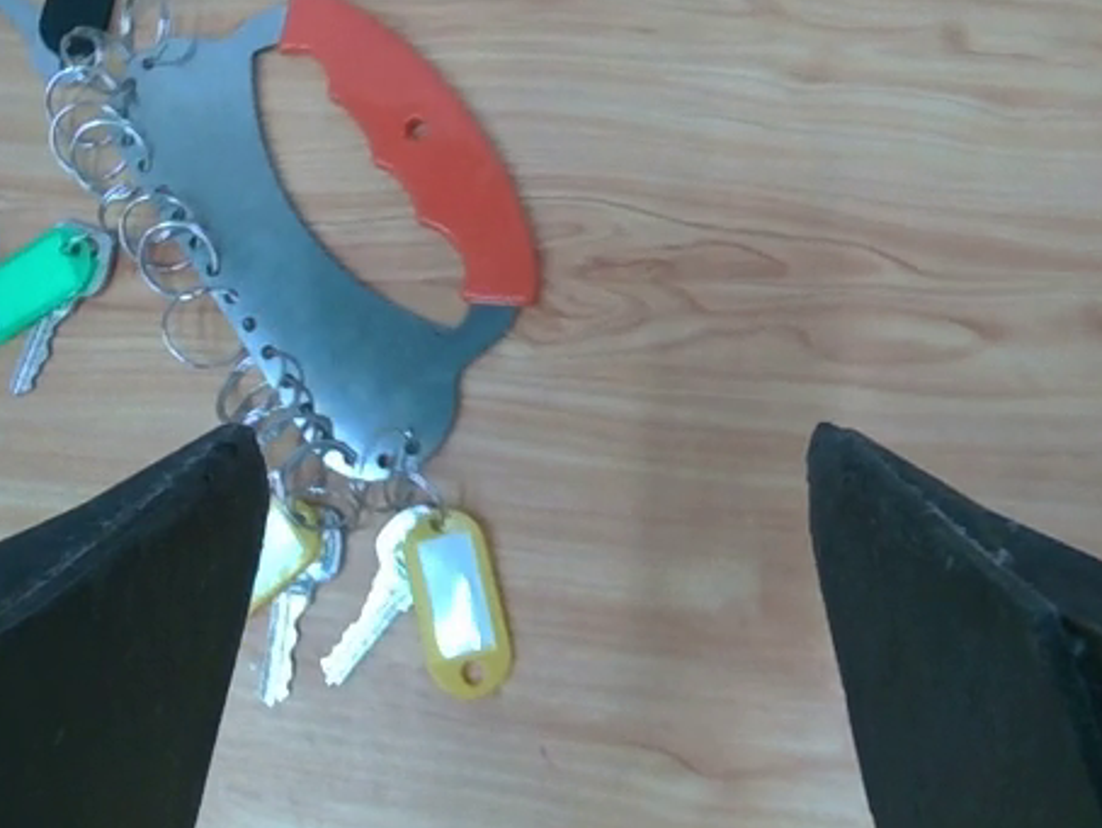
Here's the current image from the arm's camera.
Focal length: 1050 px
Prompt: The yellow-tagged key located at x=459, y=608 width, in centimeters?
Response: 2.3 centimeters

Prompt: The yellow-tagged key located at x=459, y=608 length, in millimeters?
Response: 50 millimeters

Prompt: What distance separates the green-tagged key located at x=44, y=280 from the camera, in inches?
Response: 12.0 inches

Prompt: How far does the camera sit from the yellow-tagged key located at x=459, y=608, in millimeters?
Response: 271 millimeters

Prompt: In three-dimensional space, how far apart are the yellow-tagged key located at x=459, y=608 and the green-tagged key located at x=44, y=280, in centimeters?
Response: 15.5 centimeters

